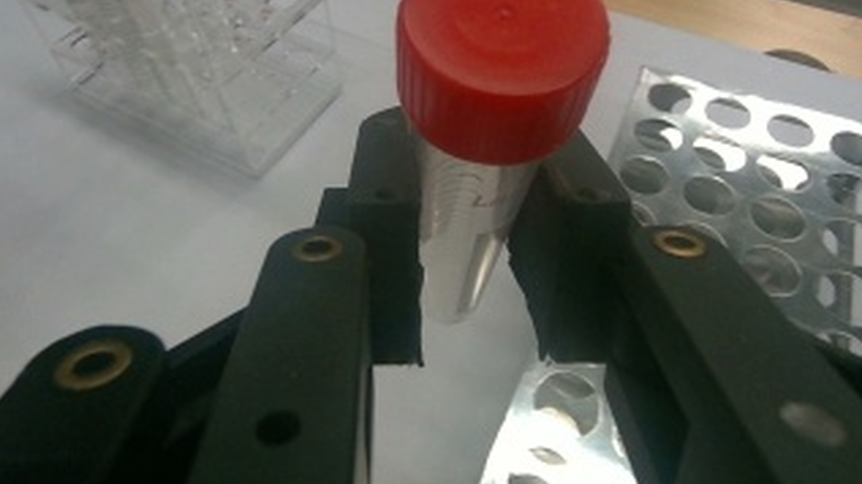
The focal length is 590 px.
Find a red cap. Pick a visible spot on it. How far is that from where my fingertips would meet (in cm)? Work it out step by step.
Where the fingertips would meet: pixel (467, 197), depth ≈ 11.2 cm
Red cap: pixel (504, 23), depth ≈ 4.9 cm
Forward = object depth - fingertip depth = 4.9 - 11.2 = -6.3 cm
Right of the fingertips ≈ -0.2 cm
Down from the fingertips ≈ -1.8 cm
Total distance = √(forward² + right² + down²) = √((-6.3)² + (-0.2)² + (-1.8)²) = 6.6 cm
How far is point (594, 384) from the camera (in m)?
0.172
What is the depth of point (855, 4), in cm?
148.2
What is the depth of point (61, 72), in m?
0.381
